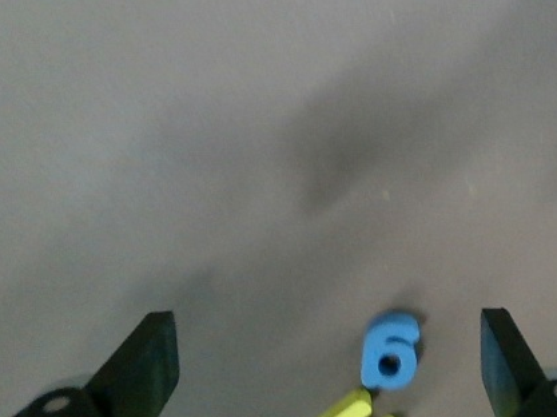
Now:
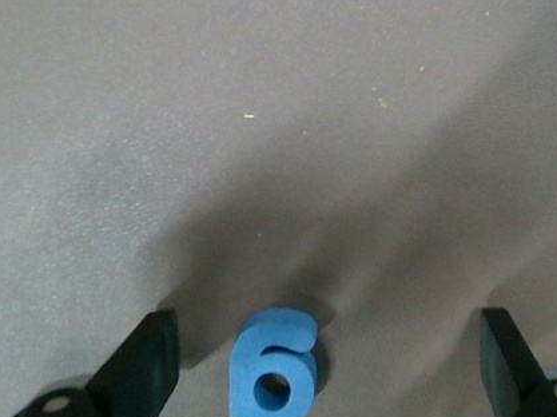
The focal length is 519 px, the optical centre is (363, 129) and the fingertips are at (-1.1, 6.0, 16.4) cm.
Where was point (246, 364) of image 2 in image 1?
[374, 347]
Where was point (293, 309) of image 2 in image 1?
[404, 313]
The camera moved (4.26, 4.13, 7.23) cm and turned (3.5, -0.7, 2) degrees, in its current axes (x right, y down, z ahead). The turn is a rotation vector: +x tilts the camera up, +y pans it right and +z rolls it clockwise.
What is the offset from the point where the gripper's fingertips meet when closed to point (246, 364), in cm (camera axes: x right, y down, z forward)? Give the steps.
In image 1: (374, 347)
Lens distortion: small
Corrected for the turn = (374, 347) rotated by (-3.5, 0.7, -2) degrees = (389, 385)
Parallax in x = 389 - 246 = 143 px
Pixels from centre = 389 - 363 = 26 px
Depth = (focal length * move right - pixels from centre * move ahead) / parallax = (519 * 4.26 - 26 * 7.23) / 143 = (2210.94 - 187.98) / 143 = 2022.96 / 143 = 14.1 cm
Right of the camera = (x - centre x) * depth / focal length = (246 - 363) * 14.1 / 519 = -3.2 cm
Down from the camera = (y - centre y) * depth / focal length = (364 - 129) * 14.1 / 519 = 6.4 cm
From the fingertips = (right, down, depth) - fingertips = (-3.2, 6.4, 14.1) - (-1.1, 6.0, 16.4) = (-2.1, 0.4, -2.3) cm
Between the fingers? maybe
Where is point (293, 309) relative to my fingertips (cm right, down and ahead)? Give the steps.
In image 1: (404, 313)
Lens distortion: small
Corrected for the turn = (404, 313) rotated by (-3.5, 0.7, -2) degrees = (419, 348)
Parallax in x = 419 - 293 = 126 px
Pixels from centre = 419 - 363 = 56 px
Depth = (focal length * move right - pixels from centre * move ahead) / parallax = (519 * 4.26 - 56 * 7.23) / 126 = (2210.94 - 404.88) / 126 = 1806.06 / 126 = 14.3 cm
Right of the camera = (x - centre x) * depth / focal length = (293 - 363) * 14.3 / 519 = -1.9 cm
Down from the camera = (y - centre y) * depth / focal length = (309 - 129) * 14.3 / 519 = 5.0 cm
From the fingertips = (right, down, depth) - fingertips = (-1.9, 5.0, 14.3) - (-1.1, 6.0, 16.4) = (-0.8, -1.0, -2.1) cm
Between the fingers? maybe
